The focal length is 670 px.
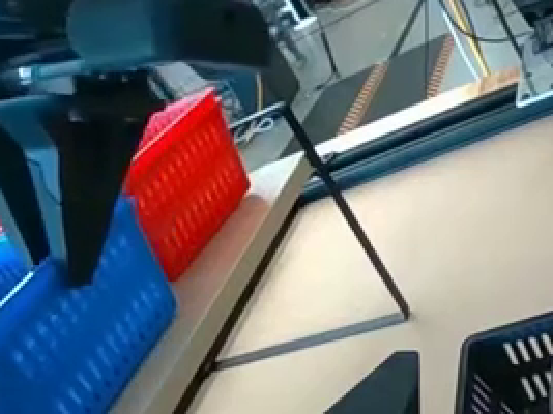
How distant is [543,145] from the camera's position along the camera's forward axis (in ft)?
1.94

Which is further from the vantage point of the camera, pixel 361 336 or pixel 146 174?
pixel 361 336

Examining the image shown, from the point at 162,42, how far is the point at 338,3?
4.57 metres

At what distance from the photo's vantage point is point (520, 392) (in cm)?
33.4

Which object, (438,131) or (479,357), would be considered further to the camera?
(438,131)

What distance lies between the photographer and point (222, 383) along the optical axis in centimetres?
57.1

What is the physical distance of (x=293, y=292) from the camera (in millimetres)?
636

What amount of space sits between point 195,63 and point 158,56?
1.4 cm

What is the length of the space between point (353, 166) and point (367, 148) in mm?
34

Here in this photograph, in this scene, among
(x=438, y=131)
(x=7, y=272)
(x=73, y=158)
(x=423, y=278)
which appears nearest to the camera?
(x=73, y=158)

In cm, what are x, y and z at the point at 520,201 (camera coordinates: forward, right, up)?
(53.2, 20.1, 0.6)

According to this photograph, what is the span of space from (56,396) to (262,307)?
36.7 cm

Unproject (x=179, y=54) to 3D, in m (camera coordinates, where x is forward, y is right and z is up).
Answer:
(0.223, -0.028, 0.046)

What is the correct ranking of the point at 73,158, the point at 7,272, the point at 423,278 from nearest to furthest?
1. the point at 73,158
2. the point at 7,272
3. the point at 423,278

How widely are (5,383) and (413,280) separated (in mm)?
333

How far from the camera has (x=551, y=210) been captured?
49.7cm

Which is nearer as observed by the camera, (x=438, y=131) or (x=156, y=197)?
(x=156, y=197)

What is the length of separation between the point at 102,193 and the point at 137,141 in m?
0.03

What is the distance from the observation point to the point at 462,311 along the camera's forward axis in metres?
0.46

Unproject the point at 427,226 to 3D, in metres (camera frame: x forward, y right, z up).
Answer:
(0.590, 0.135, -0.017)

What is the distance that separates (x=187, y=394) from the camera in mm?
590

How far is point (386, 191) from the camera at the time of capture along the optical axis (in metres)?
0.70

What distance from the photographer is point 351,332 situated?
522mm
